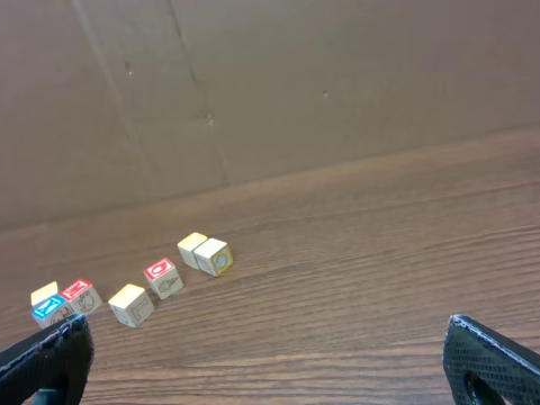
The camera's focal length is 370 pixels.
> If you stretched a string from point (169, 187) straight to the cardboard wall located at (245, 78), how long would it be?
24 centimeters
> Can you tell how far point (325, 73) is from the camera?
56 centimeters
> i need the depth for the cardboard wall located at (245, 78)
57 centimeters
